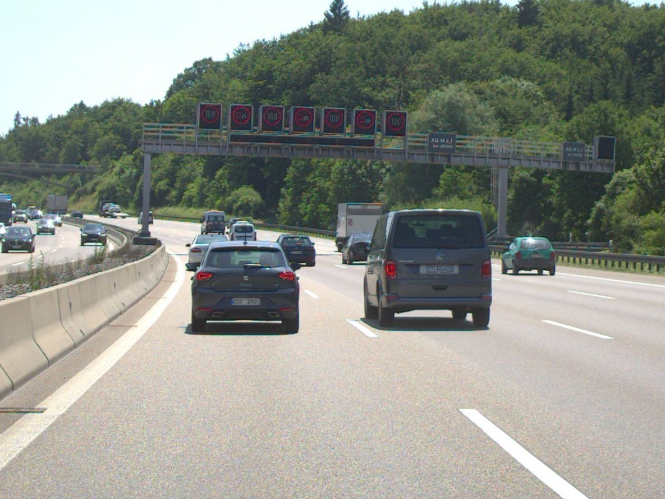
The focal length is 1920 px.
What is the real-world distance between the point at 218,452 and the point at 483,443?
1998mm

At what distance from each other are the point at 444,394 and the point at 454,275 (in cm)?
1209

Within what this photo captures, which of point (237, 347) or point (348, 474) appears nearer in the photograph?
point (348, 474)

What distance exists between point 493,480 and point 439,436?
2546 millimetres

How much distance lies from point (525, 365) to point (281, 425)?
7513 millimetres

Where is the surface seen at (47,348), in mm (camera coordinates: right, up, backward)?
(-3182, -1104, -21414)

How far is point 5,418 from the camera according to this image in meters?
15.6

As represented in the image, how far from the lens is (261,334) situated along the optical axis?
28562 millimetres

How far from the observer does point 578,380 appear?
20.4m

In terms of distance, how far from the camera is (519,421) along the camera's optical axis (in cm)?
1575

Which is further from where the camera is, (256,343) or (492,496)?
(256,343)

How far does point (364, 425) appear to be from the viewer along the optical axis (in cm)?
1544

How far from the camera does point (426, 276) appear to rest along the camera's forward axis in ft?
99.7

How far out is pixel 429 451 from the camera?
13576 mm

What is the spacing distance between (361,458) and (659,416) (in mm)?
4139

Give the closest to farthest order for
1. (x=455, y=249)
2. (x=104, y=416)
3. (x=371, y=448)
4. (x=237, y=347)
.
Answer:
1. (x=371, y=448)
2. (x=104, y=416)
3. (x=237, y=347)
4. (x=455, y=249)

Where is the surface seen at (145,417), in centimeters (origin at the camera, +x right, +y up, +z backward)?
(-155, -138, -1592)

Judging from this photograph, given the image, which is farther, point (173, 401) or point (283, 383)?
point (283, 383)

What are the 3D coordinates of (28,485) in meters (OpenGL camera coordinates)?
(-1.84, -1.42, -11.60)

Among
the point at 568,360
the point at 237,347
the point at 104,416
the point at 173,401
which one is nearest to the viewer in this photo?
the point at 104,416

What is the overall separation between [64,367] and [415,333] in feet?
30.0

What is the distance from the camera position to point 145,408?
54.5 feet

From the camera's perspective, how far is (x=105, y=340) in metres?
26.3
